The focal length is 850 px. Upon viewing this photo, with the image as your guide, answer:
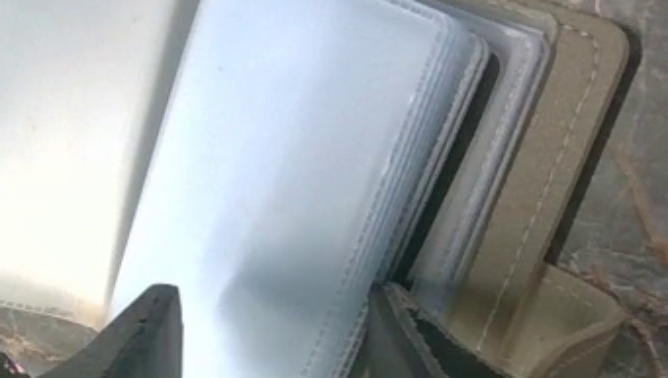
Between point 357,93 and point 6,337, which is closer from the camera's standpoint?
point 357,93

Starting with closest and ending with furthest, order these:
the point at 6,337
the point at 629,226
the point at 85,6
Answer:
the point at 629,226, the point at 85,6, the point at 6,337

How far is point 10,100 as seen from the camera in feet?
0.544

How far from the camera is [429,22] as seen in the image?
139mm

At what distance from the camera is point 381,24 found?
5.61 inches

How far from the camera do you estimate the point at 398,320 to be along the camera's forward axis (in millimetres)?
122

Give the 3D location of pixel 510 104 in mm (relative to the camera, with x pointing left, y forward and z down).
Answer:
(-30, 145, -14)

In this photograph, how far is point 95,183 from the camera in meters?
0.174

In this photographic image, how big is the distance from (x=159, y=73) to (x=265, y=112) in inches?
1.20

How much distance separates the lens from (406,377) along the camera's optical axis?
0.334 feet

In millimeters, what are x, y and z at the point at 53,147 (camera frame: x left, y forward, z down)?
(57, 170, -8)

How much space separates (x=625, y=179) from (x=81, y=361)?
0.300 feet

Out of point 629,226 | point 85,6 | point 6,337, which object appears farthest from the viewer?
point 6,337

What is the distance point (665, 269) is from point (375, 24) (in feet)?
0.203

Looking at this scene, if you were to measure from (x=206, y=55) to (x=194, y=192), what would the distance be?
0.026 metres

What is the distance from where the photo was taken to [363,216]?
146 mm

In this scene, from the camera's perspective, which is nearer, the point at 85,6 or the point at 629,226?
the point at 629,226

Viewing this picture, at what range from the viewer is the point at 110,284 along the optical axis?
182 millimetres

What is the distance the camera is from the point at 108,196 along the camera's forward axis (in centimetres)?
17.5

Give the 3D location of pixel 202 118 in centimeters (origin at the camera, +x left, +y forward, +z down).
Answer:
(2.5, 15.8, -1.3)

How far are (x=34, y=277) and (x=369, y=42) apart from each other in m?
0.090

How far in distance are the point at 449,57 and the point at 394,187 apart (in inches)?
0.91
